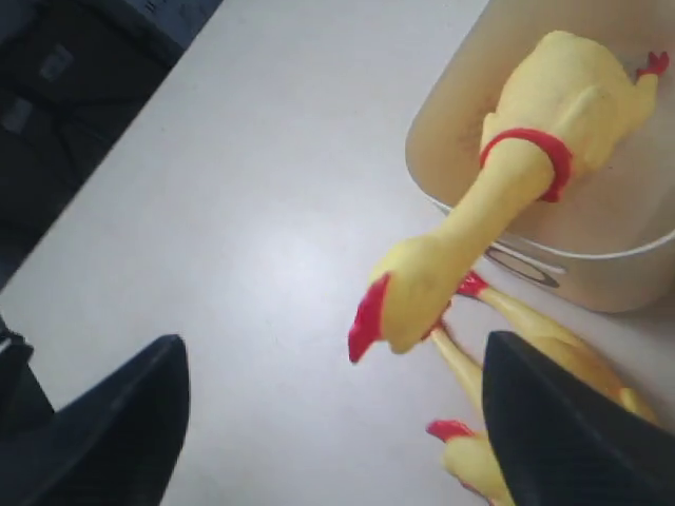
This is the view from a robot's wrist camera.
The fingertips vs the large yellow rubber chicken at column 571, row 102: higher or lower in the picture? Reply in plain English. The fingertips are lower in the picture.
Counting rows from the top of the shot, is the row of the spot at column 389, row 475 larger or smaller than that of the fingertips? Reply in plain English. The row number is larger for the spot at column 389, row 475.
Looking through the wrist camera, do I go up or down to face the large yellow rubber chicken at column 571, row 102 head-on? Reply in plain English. To aim directly at the large yellow rubber chicken at column 571, row 102, the end effector must shift, in its own camera frame, up.
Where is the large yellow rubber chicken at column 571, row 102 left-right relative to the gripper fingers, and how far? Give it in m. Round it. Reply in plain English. The left-right offset of the large yellow rubber chicken at column 571, row 102 with respect to the end effector is 0.14m right.
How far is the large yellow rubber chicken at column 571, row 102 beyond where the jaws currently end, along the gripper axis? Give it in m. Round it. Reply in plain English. For the fingertips to be even with the large yellow rubber chicken at column 571, row 102, the arm must advance 0.21m.
